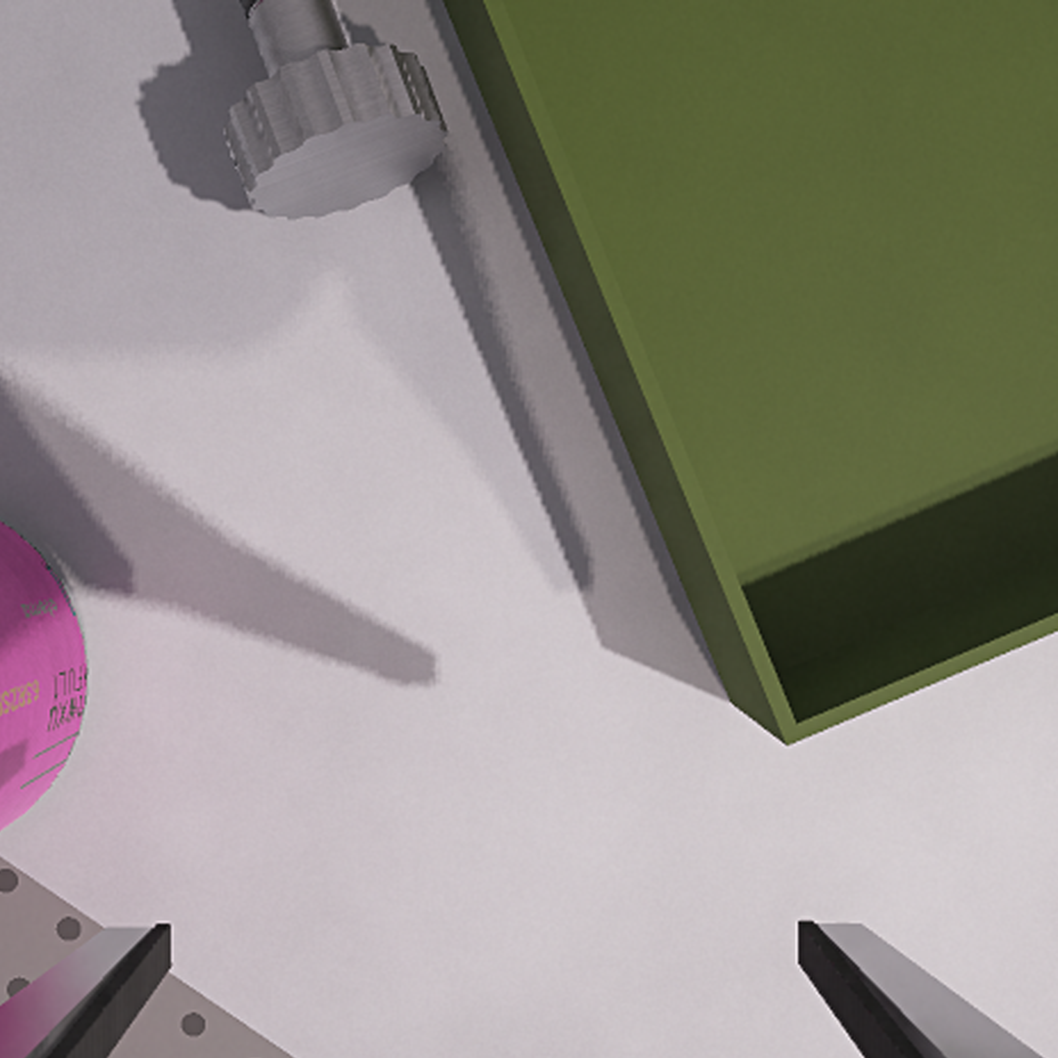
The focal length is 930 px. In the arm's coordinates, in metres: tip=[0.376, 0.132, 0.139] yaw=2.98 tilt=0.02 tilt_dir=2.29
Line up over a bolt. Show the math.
Bolt: pixel (329, 115)
Spot straight below the gripper: (482, 784)
Offset right in the image ≈ -0.025 m
Offset up in the image ≈ 0.123 m
Image right, in the arm's axes = (cos(yaw), sin(yaw)) = (cos(2.98), sin(2.98)) = (-0.987, 0.161)
Image up, in the arm's axes = (-sin(yaw), cos(yaw)) = (-0.161, -0.987)
Move = offset right · image right + offset up · image up = -0.025 · (-0.987, 0.161) + 0.123 · (-0.161, -0.987) = (0.005, -0.125) m
Goal = tip + move = (0.376, 0.132) + (0.005, -0.125) = (0.381, 0.007) m
Distance to move = √(0.005² + (-0.125)²) = 0.125 m
Lined up before the move (within 0.02 m)? 0.125 ≥ 0.02, so no
